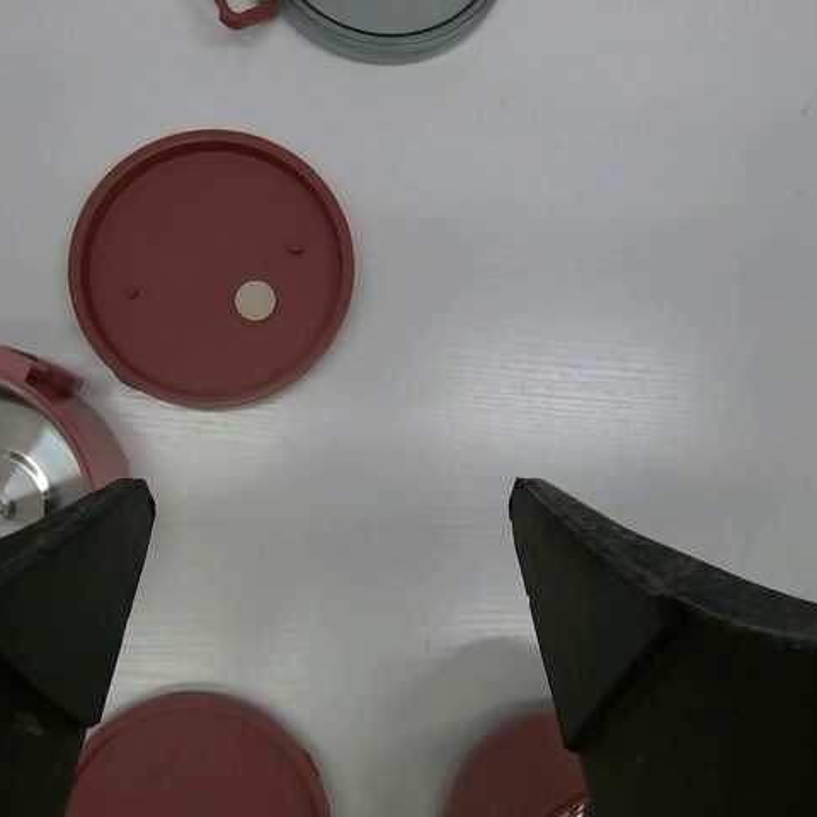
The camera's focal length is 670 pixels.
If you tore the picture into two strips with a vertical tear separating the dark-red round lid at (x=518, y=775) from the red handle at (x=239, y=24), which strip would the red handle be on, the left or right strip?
left
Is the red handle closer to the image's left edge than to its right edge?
yes
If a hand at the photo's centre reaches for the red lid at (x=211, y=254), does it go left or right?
left
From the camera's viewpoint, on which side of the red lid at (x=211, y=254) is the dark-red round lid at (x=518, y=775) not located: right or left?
left
